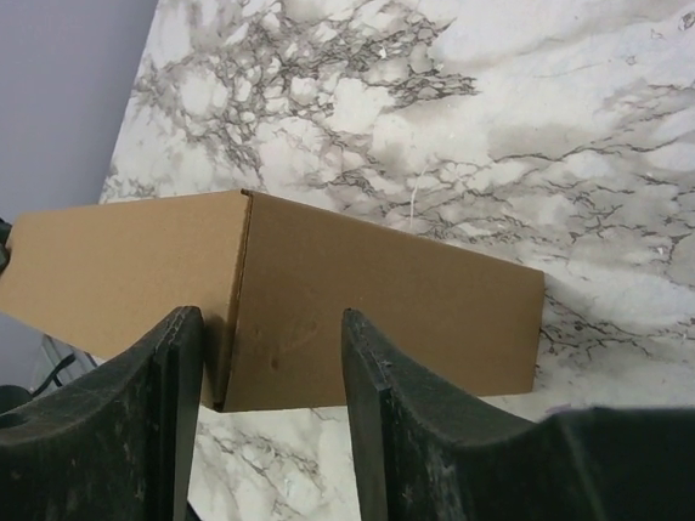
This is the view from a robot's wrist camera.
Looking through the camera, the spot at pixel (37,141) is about 683 mm away.
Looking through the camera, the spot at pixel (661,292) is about 239 mm away.
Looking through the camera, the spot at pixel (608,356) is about 249 mm away.
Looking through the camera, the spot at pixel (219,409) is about 138 mm away.
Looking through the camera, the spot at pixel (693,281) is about 232 mm away.
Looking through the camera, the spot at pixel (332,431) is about 351 mm away.
